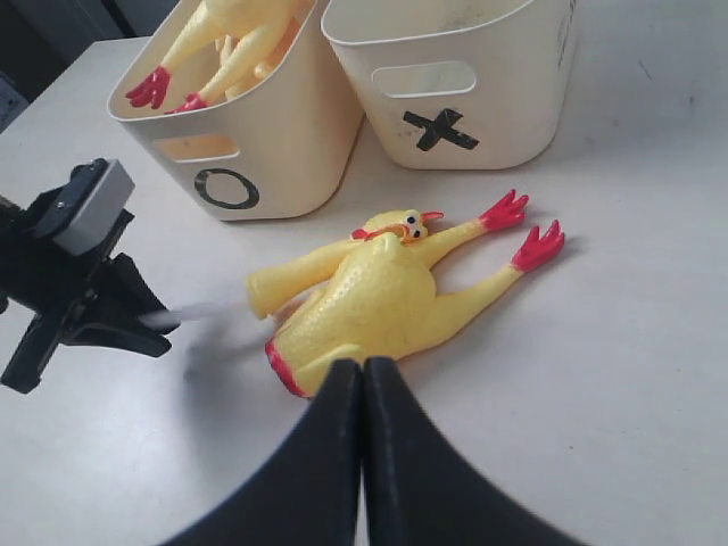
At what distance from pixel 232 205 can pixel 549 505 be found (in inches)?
14.16

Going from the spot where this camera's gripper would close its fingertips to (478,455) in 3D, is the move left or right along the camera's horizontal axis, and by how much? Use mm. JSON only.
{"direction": "right", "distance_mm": 70}

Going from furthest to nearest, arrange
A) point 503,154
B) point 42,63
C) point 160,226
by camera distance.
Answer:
point 42,63 > point 160,226 > point 503,154

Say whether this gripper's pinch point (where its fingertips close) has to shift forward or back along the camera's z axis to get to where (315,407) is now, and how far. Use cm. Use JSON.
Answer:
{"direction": "back", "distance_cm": 2.6}

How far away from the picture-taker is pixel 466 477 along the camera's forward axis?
2.91 inches

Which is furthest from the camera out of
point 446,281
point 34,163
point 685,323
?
point 34,163

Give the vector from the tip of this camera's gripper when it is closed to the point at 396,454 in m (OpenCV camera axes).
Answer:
(0.005, -0.003, -0.041)

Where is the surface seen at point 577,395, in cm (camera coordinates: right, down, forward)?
(13.0, 8.9, 34.2)

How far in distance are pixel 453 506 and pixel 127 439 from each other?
0.435 m

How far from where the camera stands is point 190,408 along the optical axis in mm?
435

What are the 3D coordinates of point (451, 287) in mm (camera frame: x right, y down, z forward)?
(67, 29, 421)

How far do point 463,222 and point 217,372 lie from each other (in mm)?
231

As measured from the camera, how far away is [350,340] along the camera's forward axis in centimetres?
36.2

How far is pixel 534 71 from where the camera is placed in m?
0.402

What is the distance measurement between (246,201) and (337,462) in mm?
454

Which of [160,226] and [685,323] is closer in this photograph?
[685,323]

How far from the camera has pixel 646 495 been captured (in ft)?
0.979

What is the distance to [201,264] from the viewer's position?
21.12 inches

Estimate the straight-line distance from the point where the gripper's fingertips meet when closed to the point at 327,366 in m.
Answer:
0.245

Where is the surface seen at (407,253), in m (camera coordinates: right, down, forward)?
(0.031, 0.003, 0.378)

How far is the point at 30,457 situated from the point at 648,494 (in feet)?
1.491

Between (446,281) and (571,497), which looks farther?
(446,281)

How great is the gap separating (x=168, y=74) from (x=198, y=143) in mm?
63

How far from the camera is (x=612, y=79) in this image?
496 millimetres

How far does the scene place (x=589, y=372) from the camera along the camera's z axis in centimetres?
34.8

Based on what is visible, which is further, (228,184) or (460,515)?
(228,184)

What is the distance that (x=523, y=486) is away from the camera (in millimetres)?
321
